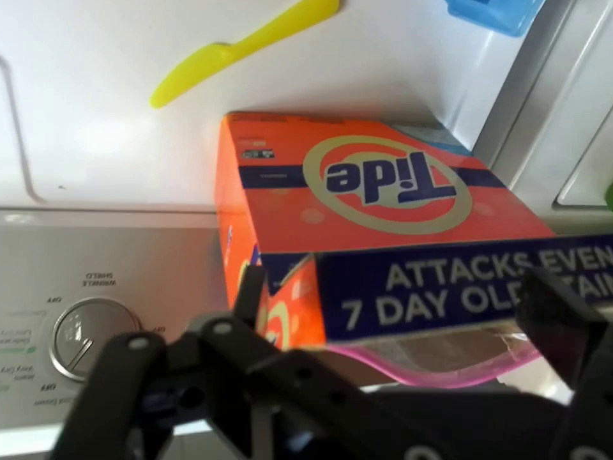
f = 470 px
Looking at this photo, what's the depth of the surface at (x=214, y=192), in inches? Leave out the unit.
Answer:
18.0
Tell me the distance from the camera to the surface at (x=460, y=109). [inches] Leave out the unit.
Answer:
18.1
The surface at (x=8, y=421) or the surface at (x=573, y=209): which one is farther away from the camera?
Answer:
surface at (x=573, y=209)
Is the surface at (x=323, y=43) more distant from the camera than 6.5 inches? Reply YES or NO.
Answer:
YES
The surface at (x=530, y=103) vs the surface at (x=251, y=429): is the first one farther from the camera? Reply YES or NO.
Answer:
YES
How long would a straight line from the surface at (x=323, y=43) to the surface at (x=251, y=429) be, in inches? Leave out the unit.
Answer:
13.8
